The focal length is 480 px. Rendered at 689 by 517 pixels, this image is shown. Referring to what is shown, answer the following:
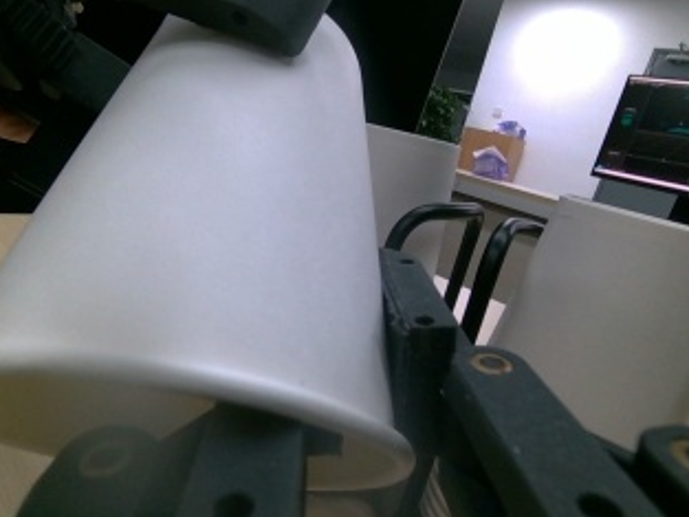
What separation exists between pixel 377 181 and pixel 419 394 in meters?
0.124

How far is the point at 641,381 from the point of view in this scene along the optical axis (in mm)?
142

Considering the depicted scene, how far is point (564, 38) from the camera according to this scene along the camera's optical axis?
8.401 ft

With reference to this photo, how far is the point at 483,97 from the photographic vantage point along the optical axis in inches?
107.86

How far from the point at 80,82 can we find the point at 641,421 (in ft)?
0.632

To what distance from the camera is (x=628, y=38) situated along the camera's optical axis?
95.65 inches

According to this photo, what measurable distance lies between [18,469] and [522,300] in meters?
0.194

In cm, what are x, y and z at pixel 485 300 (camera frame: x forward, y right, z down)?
(16.0, 4.6, 1.4)

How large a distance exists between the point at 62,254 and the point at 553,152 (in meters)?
2.813

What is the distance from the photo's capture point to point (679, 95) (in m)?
1.443

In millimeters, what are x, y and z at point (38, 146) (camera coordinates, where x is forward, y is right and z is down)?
(151, -102, -37)

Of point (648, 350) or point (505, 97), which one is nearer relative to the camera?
point (648, 350)

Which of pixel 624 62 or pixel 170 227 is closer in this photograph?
pixel 170 227

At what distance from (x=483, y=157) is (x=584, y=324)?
230.8 cm

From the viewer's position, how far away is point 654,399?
0.142m

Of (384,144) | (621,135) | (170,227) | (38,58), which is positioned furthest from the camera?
(621,135)

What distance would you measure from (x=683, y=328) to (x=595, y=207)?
4.1cm

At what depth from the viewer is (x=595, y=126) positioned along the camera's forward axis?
2.480m

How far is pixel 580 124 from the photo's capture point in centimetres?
251.2

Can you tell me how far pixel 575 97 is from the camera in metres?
2.522

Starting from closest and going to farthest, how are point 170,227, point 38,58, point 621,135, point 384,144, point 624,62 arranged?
point 170,227 → point 38,58 → point 384,144 → point 621,135 → point 624,62

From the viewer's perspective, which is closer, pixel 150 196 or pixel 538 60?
pixel 150 196

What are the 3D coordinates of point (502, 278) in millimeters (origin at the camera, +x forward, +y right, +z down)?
(1596, 513, 64)
